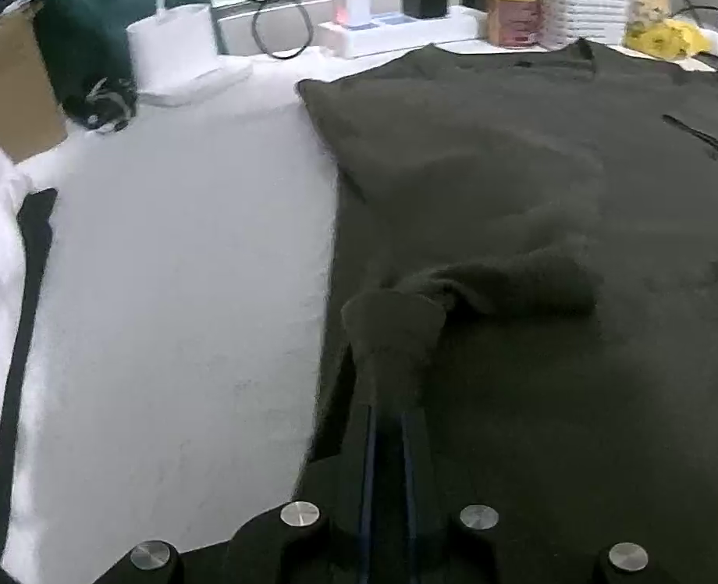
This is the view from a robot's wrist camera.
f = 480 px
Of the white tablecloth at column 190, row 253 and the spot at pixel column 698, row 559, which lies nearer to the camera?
The spot at pixel column 698, row 559
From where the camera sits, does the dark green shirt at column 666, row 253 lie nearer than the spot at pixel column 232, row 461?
No
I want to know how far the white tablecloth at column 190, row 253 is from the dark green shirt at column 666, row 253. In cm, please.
Around 23.9 cm
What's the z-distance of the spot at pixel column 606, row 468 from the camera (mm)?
Around 134 mm
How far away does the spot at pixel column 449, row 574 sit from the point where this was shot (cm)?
Around 6.4 cm
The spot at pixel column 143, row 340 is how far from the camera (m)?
Around 0.193 m
